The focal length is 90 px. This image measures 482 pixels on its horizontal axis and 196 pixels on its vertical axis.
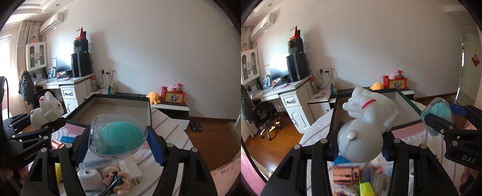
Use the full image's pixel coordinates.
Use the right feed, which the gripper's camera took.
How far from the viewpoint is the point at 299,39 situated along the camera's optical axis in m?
0.86

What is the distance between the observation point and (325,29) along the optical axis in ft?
3.28

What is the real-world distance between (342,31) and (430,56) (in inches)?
64.80

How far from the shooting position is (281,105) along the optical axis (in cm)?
150.8

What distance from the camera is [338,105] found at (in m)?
0.38

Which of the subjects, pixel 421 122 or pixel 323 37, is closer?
pixel 421 122

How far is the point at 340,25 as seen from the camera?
1.00 m

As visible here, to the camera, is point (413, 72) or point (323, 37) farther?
point (413, 72)

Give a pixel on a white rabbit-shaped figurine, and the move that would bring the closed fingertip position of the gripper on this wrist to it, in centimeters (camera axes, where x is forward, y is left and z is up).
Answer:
(370, 108), offset (-4.8, -1.0, 2.6)

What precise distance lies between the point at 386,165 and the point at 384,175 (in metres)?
0.03

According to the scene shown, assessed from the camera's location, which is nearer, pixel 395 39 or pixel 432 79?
pixel 395 39

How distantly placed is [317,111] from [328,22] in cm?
130.8

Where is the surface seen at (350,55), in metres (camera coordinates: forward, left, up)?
(1.223, 0.129, 0.621)

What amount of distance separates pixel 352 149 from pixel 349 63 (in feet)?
4.37

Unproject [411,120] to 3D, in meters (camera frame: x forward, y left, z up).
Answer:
(0.282, -0.182, -0.076)

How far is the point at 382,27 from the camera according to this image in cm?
105.0

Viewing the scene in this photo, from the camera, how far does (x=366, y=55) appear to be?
1239mm

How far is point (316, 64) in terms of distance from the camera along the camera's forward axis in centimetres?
122.2

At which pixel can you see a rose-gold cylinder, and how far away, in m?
(344, 174), 0.131 m
